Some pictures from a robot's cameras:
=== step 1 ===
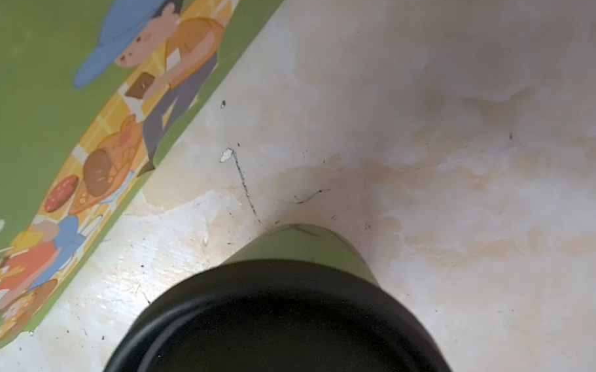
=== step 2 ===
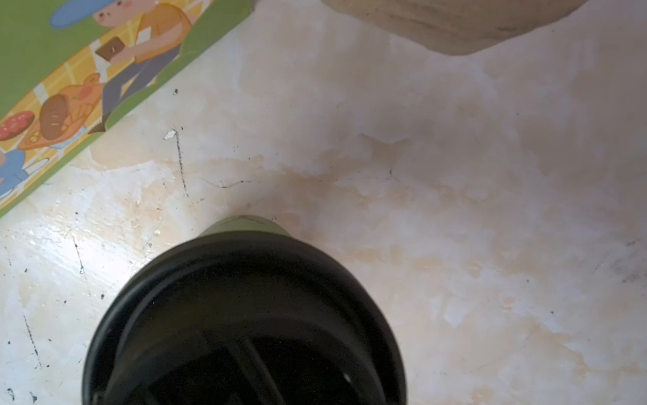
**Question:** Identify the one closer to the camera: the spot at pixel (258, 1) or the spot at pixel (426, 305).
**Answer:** The spot at pixel (258, 1)

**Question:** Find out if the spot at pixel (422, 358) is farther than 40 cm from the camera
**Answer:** No

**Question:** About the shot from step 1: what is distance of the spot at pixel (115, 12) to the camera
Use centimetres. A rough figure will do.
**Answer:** Approx. 11 cm

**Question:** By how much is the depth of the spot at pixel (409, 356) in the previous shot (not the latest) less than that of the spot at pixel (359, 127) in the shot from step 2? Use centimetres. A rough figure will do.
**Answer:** 11 cm

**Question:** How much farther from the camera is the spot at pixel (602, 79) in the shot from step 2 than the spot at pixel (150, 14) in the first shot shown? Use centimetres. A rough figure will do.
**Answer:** 10 cm

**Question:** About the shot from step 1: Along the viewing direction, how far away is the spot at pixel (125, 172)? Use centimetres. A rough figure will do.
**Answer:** Approx. 18 cm

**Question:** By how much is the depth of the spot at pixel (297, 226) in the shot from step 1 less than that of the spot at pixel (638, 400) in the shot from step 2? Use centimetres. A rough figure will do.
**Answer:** 6 cm

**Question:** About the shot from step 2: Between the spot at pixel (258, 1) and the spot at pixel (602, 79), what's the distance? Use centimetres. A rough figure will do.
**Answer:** Approx. 18 cm

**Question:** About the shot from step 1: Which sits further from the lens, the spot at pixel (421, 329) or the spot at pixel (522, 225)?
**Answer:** The spot at pixel (522, 225)

